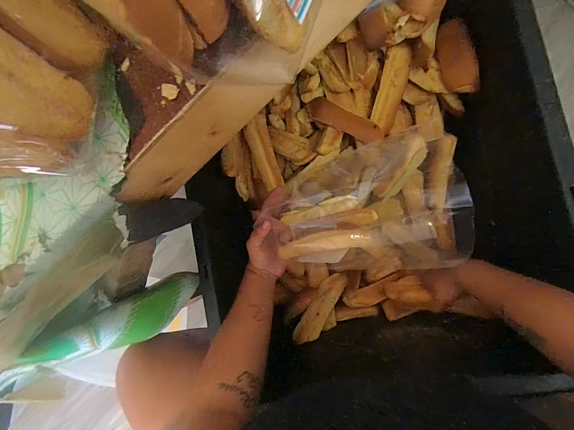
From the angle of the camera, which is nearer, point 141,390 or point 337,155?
point 141,390

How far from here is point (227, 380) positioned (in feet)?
1.10

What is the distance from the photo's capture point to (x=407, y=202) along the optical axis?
1.873ft

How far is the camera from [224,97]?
189 millimetres

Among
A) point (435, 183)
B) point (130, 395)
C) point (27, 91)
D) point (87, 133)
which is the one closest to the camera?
point (27, 91)

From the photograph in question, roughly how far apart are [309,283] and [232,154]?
274 mm

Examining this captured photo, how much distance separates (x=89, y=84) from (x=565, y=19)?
0.96 metres

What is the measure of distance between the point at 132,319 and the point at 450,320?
1.486 feet

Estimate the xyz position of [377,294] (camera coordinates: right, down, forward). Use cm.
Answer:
(17.0, 15.0, 55.7)

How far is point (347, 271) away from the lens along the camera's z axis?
1.793ft

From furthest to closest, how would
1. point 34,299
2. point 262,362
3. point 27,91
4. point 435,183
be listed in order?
point 435,183
point 262,362
point 34,299
point 27,91

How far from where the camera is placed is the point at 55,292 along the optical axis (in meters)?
0.22

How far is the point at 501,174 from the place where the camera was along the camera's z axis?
0.44m

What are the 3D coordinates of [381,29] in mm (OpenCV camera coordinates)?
(130, -254, 405)

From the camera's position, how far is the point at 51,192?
0.18 meters

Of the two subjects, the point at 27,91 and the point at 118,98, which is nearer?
the point at 27,91

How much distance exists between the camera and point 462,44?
448mm

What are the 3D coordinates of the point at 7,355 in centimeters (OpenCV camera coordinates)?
(-22.4, 11.2, 23.6)

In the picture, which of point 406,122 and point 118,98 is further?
point 406,122

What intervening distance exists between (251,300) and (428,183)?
0.39 m

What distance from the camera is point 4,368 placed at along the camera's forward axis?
0.25m

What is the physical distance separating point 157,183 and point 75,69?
0.260ft

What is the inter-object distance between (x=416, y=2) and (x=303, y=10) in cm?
35.8
